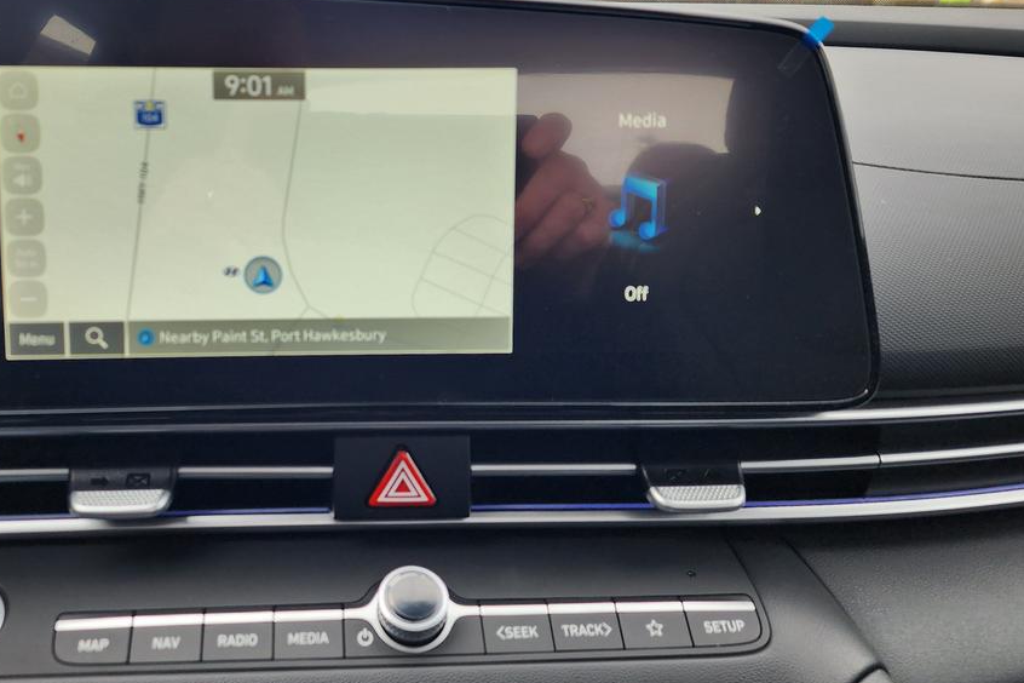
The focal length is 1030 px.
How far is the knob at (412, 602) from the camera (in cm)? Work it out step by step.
Opposite edges: (412, 566), (412, 648)
Real span ~ 2.5 cm
Span in pixels = 648 - 566 = 82 px
Distance from the camera = focal length * real span / span in pixels = 1030 * 2.5 / 82 = 31.4 cm
